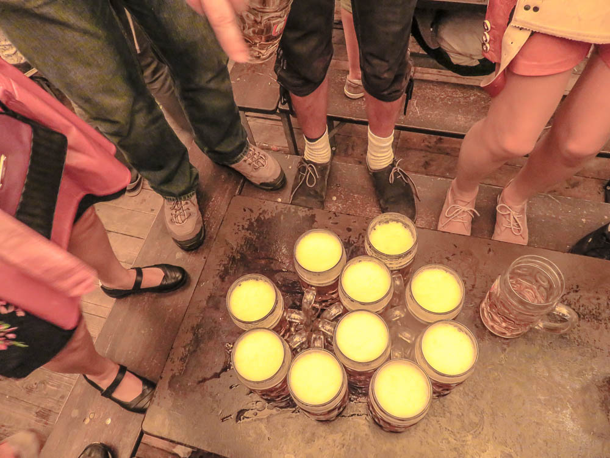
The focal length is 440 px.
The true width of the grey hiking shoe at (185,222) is 10.3cm.
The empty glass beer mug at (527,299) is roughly 15.8cm across.
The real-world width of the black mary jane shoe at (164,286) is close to 7.4cm.
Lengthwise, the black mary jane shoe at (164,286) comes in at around 23.2cm.
